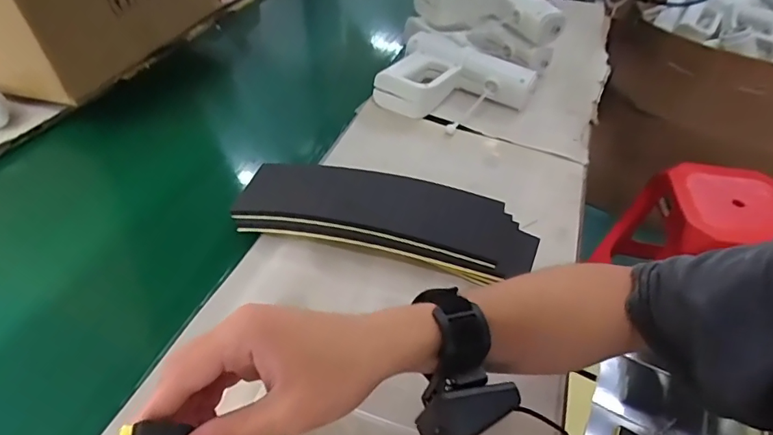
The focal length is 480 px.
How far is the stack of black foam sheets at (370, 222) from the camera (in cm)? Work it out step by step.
Edges: (243, 189), (537, 251)
Actual size ≈ 34.9 cm
Apparent size = sqrt((537 - 243)^2 + (251 - 189)^2) = 300 px
Depth = focal length * actual size / apparent size = 480 * 34.9 / 300 = 55.8 cm
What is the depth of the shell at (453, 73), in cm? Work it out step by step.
Edges: (397, 62), (520, 109)
Actual size ≈ 20.7 cm
Apparent size = sqrt((520 - 397)^2 + (109 - 62)^2) = 132 px
Depth = focal length * actual size / apparent size = 480 * 20.7 / 132 = 75.3 cm
